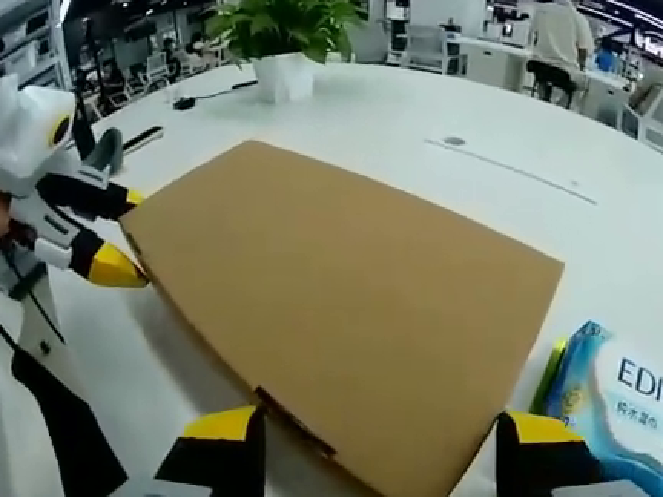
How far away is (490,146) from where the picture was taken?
0.482 metres

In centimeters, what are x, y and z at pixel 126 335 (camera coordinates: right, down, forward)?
(-19.7, 7.7, 25.5)

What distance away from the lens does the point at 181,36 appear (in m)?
4.338

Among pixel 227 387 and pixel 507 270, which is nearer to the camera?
pixel 507 270

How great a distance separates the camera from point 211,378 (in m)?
0.220

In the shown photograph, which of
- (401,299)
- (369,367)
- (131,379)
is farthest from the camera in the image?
(131,379)

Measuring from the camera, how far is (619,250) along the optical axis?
0.277 m

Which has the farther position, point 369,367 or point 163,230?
point 163,230

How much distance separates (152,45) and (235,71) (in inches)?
185.74

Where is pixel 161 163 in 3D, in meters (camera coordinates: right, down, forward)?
(-0.327, -0.165, 0.546)

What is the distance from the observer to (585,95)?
187.3 centimetres

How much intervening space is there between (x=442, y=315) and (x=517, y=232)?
0.808 ft

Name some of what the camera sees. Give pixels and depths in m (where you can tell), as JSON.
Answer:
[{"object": "table", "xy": [649, 249]}, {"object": "potted plant", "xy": [284, 26], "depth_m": 0.579}, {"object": "box", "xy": [344, 287], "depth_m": 0.144}]

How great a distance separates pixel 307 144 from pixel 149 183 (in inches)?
11.05

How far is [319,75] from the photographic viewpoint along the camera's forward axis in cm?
98.2

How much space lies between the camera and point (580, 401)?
124 millimetres

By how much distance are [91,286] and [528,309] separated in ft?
1.399

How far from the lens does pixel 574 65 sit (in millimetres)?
1579
